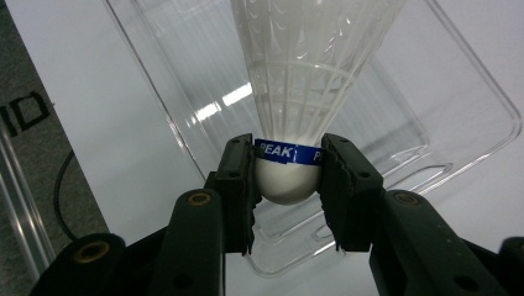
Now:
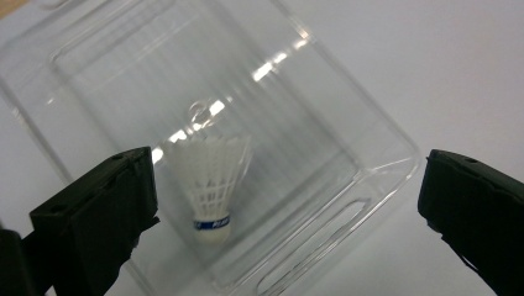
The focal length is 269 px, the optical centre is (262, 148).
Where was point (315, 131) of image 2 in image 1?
[385, 97]
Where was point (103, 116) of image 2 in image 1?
[172, 52]
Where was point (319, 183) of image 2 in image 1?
[381, 150]
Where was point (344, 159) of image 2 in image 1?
[411, 131]
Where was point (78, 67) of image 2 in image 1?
[154, 0]
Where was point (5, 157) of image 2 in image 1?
[77, 78]
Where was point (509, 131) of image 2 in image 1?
out of view
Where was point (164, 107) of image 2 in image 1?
[234, 52]
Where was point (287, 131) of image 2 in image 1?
[355, 93]
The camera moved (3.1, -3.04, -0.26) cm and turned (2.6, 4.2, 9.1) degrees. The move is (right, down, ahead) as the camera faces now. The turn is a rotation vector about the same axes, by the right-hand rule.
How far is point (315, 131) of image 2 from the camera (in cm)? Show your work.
Match in image 1: (385, 97)
Lens distortion: small
Corrected for the turn = (385, 97) rotated by (-2.6, -4.2, -9.1) degrees = (353, 94)
Shift in x = 353 − 315 = 38 px
Pixels from centre = 353 − 262 = 91 px
Depth = (focal length × move right − pixels from centre × move ahead) / shift = (269 × 3.1 − 91 × (-0.26)) / 38 = (833.9 − (-23.66)) / 38 = 857.56 / 38 = 22.6 cm
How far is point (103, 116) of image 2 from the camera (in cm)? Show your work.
Match in image 1: (172, 52)
Lens distortion: small
Corrected for the turn = (172, 52) rotated by (-2.6, -4.2, -9.1) degrees = (138, 80)
Shift in y = 80 − 116 = -36 px
Pixels from centre = 80 − 148 = -68 px
Depth = (focal length × move down − pixels from centre × move ahead) / shift = (269 × (-3.04) − (-68) × (-0.26)) / (-36) = (-817.76 − 17.68) / (-36) = -835.44 / (-36) = 23.2 cm
